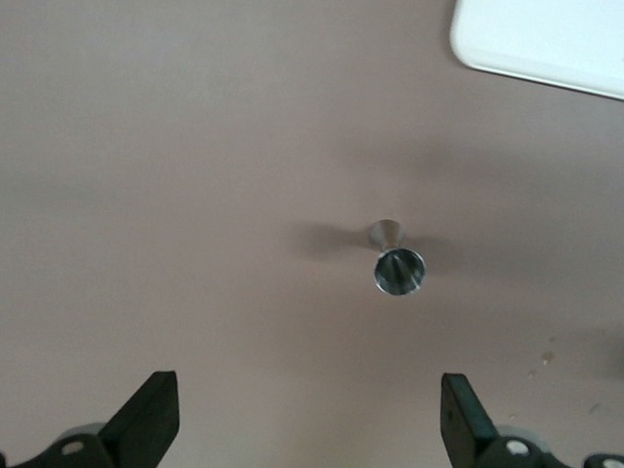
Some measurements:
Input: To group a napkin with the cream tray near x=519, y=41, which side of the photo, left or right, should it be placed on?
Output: right
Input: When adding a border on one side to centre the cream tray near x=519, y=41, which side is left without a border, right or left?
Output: left
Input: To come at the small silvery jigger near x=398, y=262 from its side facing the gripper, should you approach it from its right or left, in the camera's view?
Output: left
